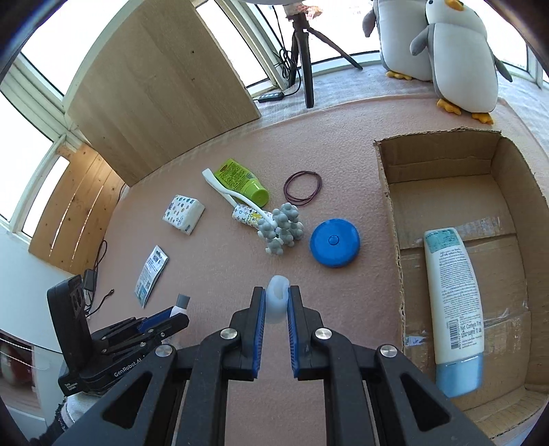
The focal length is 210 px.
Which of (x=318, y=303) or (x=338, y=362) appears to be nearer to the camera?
(x=338, y=362)

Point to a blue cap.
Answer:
(459, 377)

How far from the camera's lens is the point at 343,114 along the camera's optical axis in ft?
0.945

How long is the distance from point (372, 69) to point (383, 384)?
1.743 feet

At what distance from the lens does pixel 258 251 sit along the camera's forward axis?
0.816ft

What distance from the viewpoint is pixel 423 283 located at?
0.494 feet

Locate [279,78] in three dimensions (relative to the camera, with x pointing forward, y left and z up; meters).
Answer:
(0.385, -0.008, 0.365)

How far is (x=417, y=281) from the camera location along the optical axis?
15.4cm

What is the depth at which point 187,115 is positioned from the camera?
395 mm

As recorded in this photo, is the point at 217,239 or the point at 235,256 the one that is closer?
the point at 235,256

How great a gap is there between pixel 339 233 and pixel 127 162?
0.667 m

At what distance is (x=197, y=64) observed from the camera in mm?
291

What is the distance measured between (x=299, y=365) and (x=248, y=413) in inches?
6.92

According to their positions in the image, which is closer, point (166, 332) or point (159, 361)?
point (159, 361)

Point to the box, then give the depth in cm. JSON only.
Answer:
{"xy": [388, 192], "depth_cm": 13.8}

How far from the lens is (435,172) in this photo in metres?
0.170

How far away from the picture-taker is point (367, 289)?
0.177 metres

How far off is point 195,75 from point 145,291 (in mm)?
427

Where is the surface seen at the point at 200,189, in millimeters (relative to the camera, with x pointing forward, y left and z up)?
(366, 137, 90)
